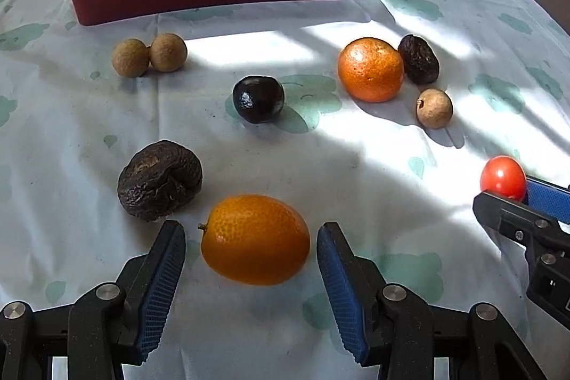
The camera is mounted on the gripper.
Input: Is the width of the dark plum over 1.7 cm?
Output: Yes.
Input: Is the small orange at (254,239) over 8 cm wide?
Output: No.
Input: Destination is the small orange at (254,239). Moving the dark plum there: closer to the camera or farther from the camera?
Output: closer
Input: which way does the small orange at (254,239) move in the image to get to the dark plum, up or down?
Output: up
